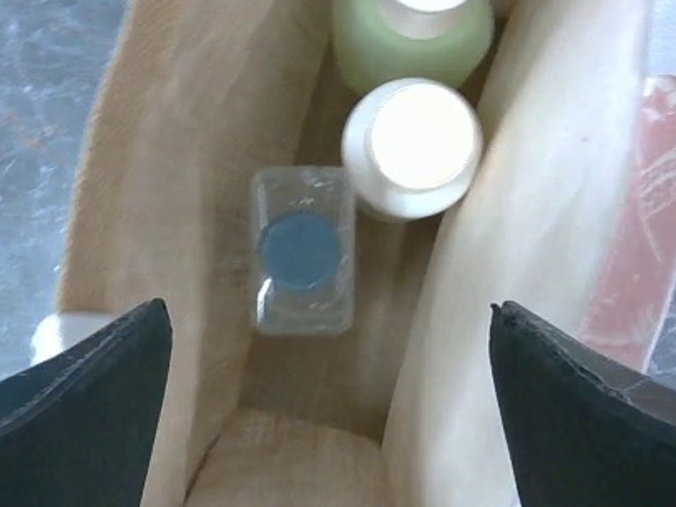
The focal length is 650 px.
**Question:** Estimate the camera's range to pixel x=548, y=423. Answer in inches.
**Answer:** ~4.4 inches.

**Question:** Give me the range from the camera to pixel x=641, y=203. Answer in inches.
**Answer:** ~8.6 inches.

**Question:** What's the depth of pixel x=547, y=123 in this frame? Answer in inches.
**Answer:** ~10.6 inches.

**Question:** Which would the camera see as farther away: pixel x=351, y=334 or pixel x=75, y=225?
**Answer:** Pixel x=351, y=334.

**Question:** Between pixel x=558, y=195 and pixel x=72, y=260, which is further from where the shot was taken?
**Answer:** Pixel x=558, y=195.

